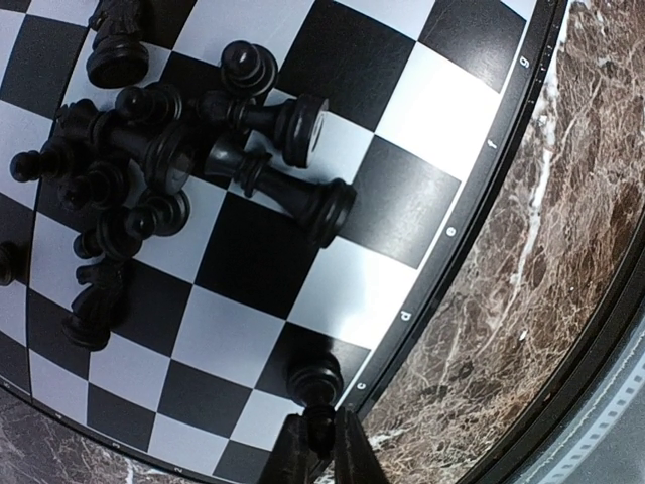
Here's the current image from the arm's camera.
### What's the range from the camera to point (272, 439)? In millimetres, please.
125 mm.

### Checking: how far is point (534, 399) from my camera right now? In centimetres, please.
15 cm.

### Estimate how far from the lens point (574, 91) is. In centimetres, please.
11 cm.

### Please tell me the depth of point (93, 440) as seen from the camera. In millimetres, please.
125 mm.

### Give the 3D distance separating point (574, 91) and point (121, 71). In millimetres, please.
165 mm.

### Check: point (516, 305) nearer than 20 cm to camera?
Yes.

